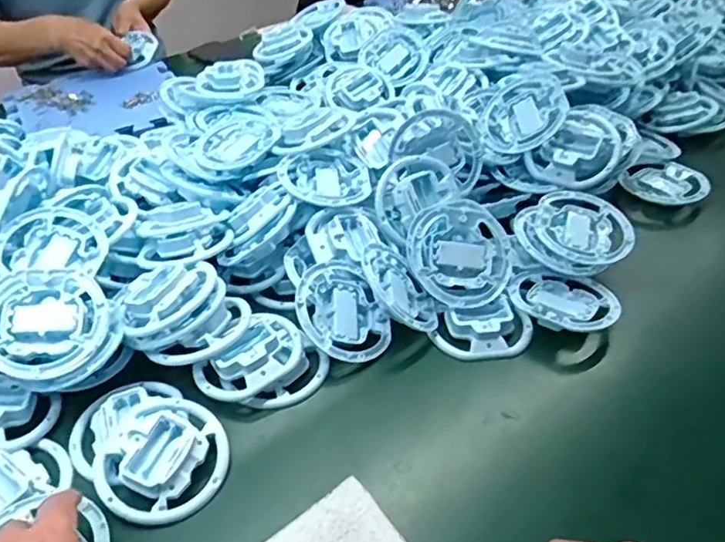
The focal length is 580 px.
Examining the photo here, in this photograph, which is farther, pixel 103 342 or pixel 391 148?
pixel 391 148

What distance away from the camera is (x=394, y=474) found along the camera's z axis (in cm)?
47.2

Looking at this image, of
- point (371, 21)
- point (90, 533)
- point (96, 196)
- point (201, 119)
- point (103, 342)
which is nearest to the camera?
point (90, 533)

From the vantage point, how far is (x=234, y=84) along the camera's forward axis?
35.35 inches

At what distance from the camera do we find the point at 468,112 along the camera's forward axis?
735 millimetres

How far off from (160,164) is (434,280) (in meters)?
0.37

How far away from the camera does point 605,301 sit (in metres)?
0.60

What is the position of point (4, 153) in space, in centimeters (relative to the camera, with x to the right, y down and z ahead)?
(-41.0, -13.3, 66.5)

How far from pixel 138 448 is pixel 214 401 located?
0.09m

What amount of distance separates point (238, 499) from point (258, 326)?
0.551 ft

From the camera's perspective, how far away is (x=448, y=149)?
0.69 metres

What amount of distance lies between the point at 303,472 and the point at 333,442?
41 millimetres

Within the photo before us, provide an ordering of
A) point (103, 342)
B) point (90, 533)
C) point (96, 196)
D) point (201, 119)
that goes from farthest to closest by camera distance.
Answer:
point (201, 119) → point (96, 196) → point (103, 342) → point (90, 533)

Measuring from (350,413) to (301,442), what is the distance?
55mm

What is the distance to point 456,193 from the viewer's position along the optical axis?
26.60 inches

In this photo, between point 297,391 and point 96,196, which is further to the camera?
point 96,196

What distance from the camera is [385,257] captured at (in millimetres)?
615

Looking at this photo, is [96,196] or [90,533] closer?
[90,533]

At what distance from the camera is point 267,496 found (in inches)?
18.14

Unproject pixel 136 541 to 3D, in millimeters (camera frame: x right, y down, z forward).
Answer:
(-171, 205, 423)

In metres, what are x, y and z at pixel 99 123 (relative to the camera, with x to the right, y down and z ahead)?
(-0.438, -0.243, 0.974)

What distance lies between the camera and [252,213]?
0.64 metres

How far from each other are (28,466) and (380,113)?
1.741 ft
